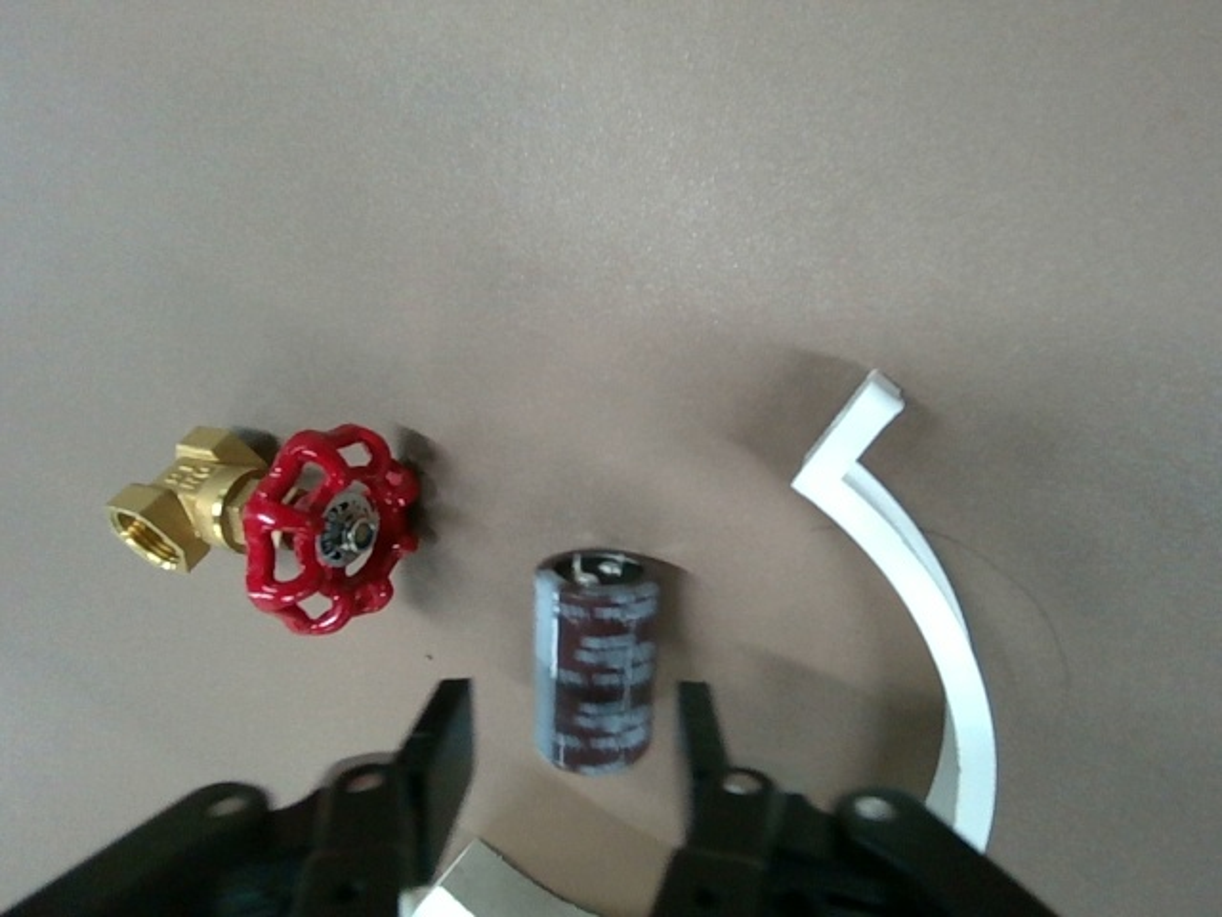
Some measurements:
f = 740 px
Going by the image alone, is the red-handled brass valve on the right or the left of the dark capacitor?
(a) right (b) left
b
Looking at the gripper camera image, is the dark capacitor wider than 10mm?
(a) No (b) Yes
b
